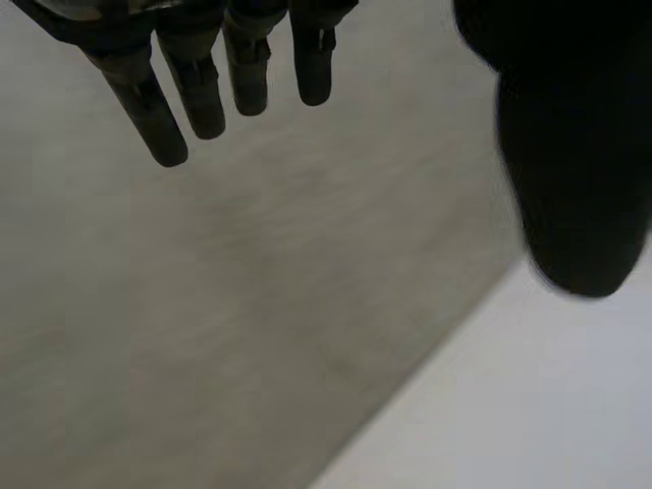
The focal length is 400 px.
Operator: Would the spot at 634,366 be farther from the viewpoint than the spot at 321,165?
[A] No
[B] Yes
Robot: [A] No
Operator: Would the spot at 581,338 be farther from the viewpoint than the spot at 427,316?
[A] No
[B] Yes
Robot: [A] No
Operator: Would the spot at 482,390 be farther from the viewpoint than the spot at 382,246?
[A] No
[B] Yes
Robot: [A] No
